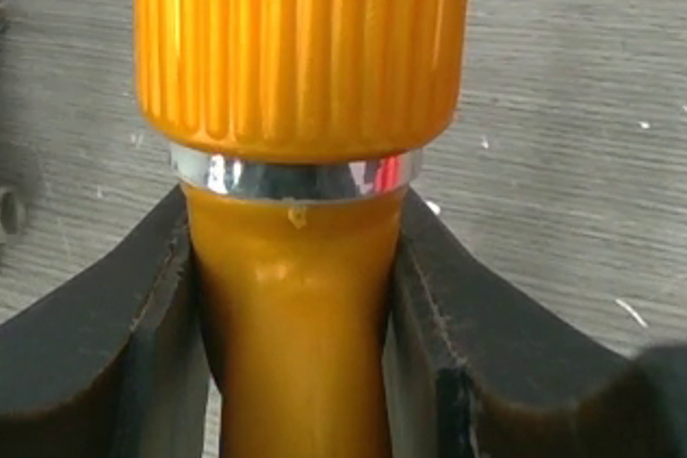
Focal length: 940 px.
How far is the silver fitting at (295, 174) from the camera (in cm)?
10.5
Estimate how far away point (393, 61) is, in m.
0.10
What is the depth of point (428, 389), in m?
0.08
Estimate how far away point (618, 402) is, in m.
0.04
